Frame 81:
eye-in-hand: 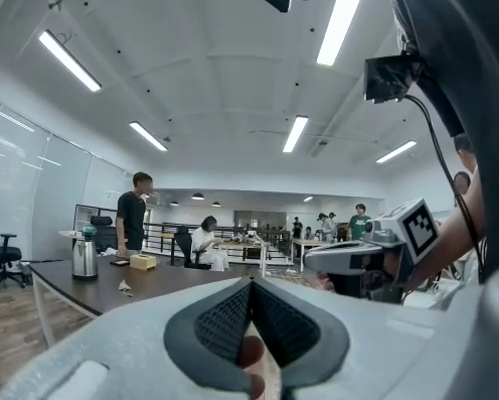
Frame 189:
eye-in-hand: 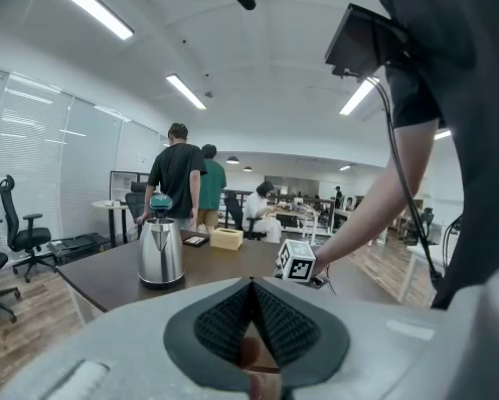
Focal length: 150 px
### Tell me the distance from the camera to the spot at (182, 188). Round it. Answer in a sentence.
The picture puts the spot at (182, 188) at a depth of 1.4 m.

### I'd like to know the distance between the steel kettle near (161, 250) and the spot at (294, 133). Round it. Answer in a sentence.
The Euclidean distance from the steel kettle near (161, 250) to the spot at (294, 133) measures 4.4 m.

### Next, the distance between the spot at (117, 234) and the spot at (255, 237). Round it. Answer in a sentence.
The estimated distance from the spot at (255, 237) to the spot at (117, 234) is 2.7 m.

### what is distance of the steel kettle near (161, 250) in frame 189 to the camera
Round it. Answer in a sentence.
The steel kettle near (161, 250) in frame 189 has a depth from the camera of 0.4 m.

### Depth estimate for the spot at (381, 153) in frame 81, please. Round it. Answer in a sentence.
The range from the camera to the spot at (381, 153) in frame 81 is 3.8 m.

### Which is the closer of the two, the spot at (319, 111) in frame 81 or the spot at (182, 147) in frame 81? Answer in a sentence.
The nearer to the camera, of the spot at (319, 111) in frame 81 and the spot at (182, 147) in frame 81, is the spot at (319, 111) in frame 81.

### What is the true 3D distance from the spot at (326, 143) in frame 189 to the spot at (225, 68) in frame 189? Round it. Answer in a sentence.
The vector from the spot at (326, 143) in frame 189 to the spot at (225, 68) in frame 189 has a length of 3.2 m.

